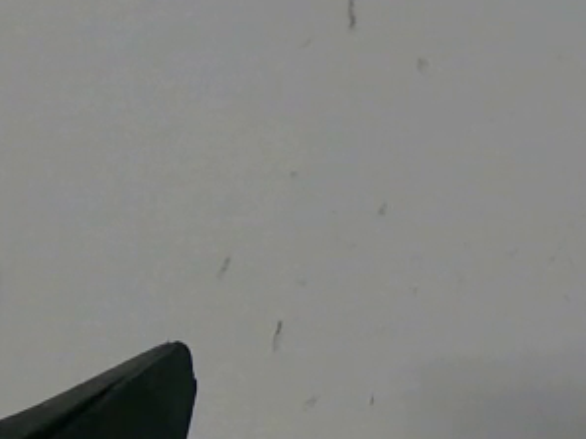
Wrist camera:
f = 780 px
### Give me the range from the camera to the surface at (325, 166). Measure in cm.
Close to 31.0 cm.

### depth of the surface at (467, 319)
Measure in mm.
The surface at (467, 319) sits about 258 mm away.

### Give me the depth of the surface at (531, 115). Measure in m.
Close to 0.299 m.

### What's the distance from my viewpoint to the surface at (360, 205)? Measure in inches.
I'd say 11.6 in.

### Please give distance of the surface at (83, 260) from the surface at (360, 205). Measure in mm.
~108 mm

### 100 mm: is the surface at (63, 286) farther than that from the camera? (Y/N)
Y

